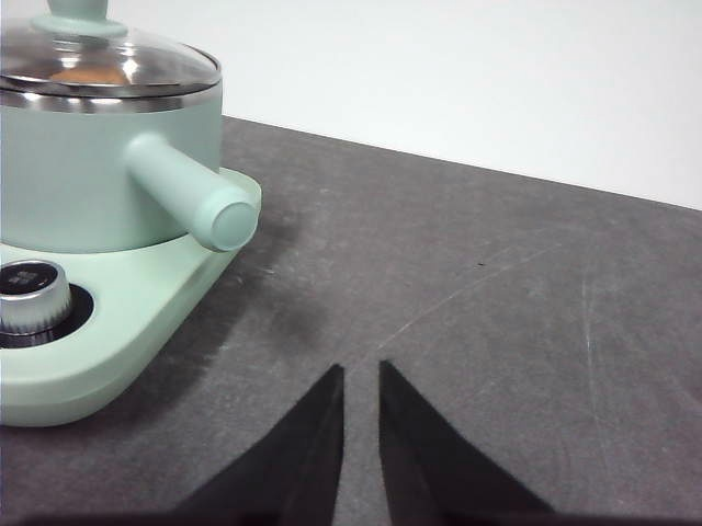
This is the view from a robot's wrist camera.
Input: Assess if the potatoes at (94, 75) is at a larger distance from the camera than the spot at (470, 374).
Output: no
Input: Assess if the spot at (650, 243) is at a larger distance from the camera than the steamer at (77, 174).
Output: yes
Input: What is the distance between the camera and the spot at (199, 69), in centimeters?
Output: 29.6 centimeters or so.
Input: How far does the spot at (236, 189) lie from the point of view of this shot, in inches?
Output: Close to 8.8 inches.
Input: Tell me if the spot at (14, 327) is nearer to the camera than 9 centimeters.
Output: no
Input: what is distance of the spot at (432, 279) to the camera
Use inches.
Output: 16.7 inches or so.
